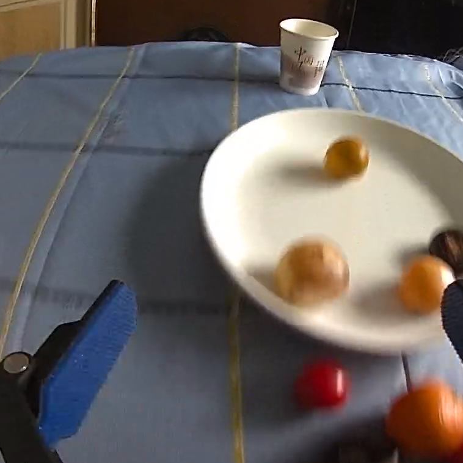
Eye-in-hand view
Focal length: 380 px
(1) Suppose each object is pasted where the other one was. Is the paper cup now to the left or right of the dark brown fruit at 455,248? Format: JSON
Solution: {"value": "right"}
(2) Is a leftward move in the image the correct choice for getting from the dark brown fruit at 455,248 to the paper cup? Format: JSON
Solution: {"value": "yes"}
(3) Should the photographer's focus distance for the tan round fruit at 312,273 be set farther or nearer compared with that for the paper cup? Format: JSON
Solution: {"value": "nearer"}
(4) Taking the top-left corner as the origin, which would have the minimum y pixel coordinate, the paper cup or the dark brown fruit at 455,248? Format: JSON
Solution: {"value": "the paper cup"}
(5) Were the photo printed and hung upside down on a wall, which of the tan round fruit at 312,273 or the orange fruit at 346,158 would be seen nearer the floor? Format: JSON
Solution: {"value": "the orange fruit"}
